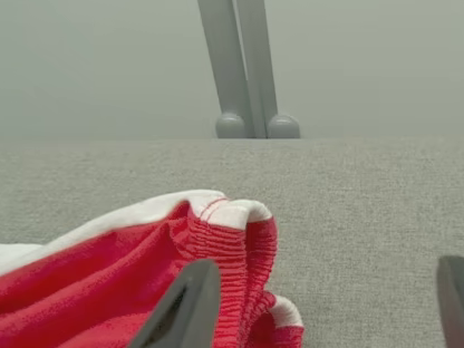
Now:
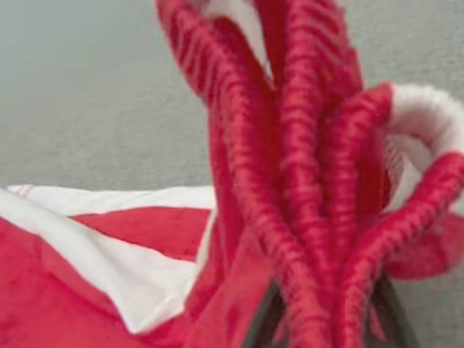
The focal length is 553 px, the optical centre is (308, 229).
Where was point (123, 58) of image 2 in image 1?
[10, 135]
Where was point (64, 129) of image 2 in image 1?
out of view
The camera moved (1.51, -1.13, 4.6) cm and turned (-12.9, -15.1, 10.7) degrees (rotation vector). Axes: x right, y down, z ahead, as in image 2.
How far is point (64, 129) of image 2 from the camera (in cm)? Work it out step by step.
Same point in image 1: out of view, so can't triangulate
Estimated depth ≈ 35.0 cm
